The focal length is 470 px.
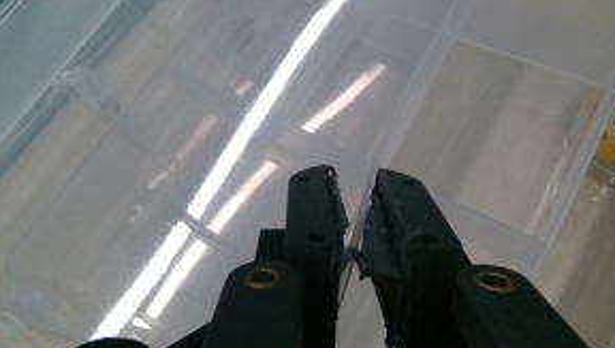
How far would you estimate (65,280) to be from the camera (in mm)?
287

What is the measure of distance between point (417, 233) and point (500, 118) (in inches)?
10.79

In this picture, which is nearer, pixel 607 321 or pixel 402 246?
pixel 402 246

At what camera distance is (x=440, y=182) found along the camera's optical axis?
31.3cm

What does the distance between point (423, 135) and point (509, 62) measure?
0.289 feet

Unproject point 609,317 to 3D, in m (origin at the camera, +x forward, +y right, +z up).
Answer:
(0.260, 0.174, -0.082)

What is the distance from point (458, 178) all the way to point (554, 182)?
6.1 cm

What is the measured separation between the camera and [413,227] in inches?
3.33

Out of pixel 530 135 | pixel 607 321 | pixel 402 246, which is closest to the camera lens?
pixel 402 246

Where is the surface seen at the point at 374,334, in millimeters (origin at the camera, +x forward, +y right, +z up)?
(277, 41, -97)

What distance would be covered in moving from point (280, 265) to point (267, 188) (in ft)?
0.70

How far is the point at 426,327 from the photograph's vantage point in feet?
0.26

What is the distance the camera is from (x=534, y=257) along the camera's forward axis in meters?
0.28

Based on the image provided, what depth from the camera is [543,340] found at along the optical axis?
0.194 ft

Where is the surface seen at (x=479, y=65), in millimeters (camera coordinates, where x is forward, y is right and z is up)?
(348, 129, 82)

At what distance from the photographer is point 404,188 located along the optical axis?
10.4 cm

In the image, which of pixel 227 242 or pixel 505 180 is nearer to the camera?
pixel 227 242

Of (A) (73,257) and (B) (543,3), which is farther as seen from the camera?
(B) (543,3)

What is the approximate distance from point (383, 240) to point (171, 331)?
200 mm

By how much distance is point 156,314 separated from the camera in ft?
0.87

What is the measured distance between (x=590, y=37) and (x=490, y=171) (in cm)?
13.5

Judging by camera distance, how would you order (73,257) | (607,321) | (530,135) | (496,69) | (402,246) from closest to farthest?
(402,246), (607,321), (73,257), (530,135), (496,69)

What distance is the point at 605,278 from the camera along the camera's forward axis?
0.27 meters
